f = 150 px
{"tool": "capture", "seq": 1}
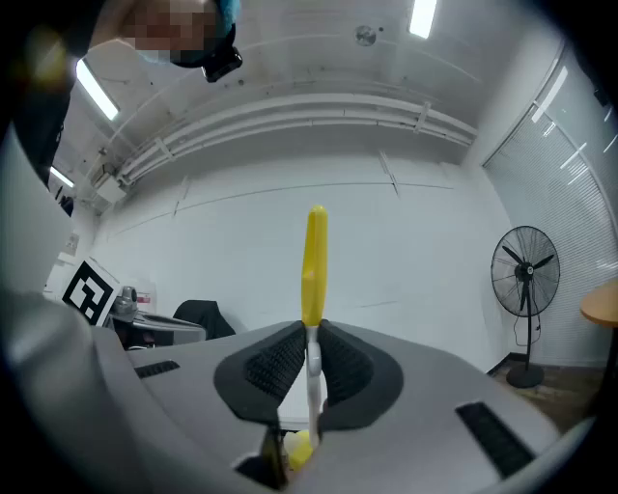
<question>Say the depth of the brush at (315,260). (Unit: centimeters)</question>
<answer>9.3</answer>
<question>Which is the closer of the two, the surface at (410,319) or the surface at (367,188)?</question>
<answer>surface at (410,319)</answer>
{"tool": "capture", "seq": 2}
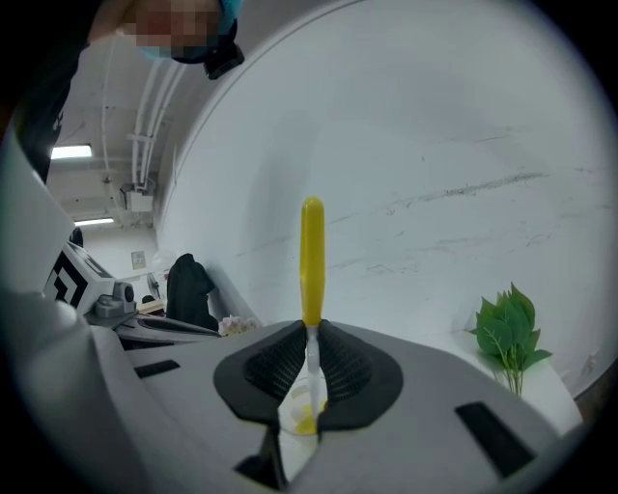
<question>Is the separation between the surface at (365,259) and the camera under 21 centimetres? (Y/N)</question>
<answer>N</answer>
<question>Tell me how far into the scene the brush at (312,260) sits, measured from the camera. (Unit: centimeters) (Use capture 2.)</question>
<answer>9.2</answer>
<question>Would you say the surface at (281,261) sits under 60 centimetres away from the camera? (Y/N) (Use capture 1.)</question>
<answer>N</answer>
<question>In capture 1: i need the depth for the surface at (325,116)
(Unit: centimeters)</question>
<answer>117.1</answer>
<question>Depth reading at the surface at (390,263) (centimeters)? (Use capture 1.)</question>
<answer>108.4</answer>
